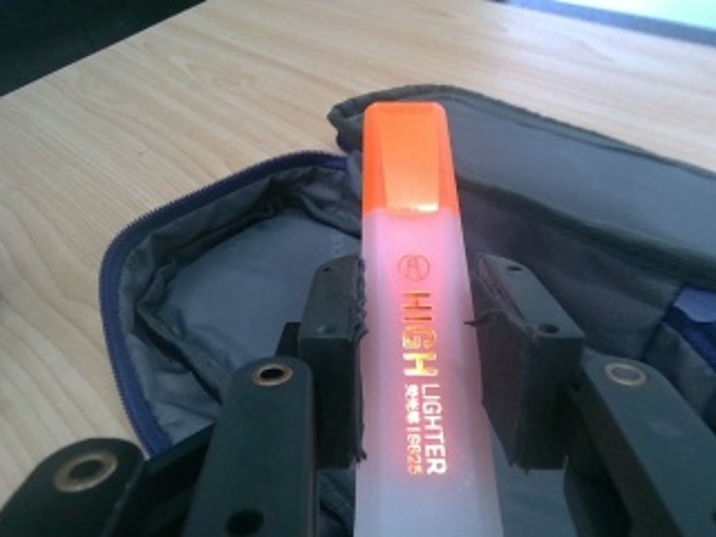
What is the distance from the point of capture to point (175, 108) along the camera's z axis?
1.141 ft

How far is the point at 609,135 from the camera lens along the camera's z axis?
26.4 cm

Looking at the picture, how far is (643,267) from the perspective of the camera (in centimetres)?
15.5

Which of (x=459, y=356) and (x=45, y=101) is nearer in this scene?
(x=459, y=356)

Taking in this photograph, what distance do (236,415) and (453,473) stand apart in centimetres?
3.8

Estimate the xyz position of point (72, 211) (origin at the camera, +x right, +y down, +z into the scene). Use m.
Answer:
(-0.165, -0.033, 0.287)

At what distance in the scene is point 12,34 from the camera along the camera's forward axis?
94.7 cm

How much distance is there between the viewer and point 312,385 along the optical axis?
6.8cm

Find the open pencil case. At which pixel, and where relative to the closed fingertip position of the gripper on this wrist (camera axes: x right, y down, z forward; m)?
(242, 278), offset (-0.064, -0.002, 0.105)

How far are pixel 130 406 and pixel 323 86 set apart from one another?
258 mm

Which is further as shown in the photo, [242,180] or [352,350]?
[242,180]

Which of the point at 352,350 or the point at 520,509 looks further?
the point at 520,509

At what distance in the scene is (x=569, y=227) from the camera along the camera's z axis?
0.556 ft

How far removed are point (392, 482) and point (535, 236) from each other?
130 mm

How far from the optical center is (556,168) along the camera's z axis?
8.00 inches

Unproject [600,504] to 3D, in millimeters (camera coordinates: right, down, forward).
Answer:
(33, 32, 64)

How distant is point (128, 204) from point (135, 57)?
0.667 feet

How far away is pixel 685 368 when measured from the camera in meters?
0.146

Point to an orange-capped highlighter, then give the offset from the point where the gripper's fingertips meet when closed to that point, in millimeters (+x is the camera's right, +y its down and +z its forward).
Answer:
[412,294], offset (-2, -1, -16)
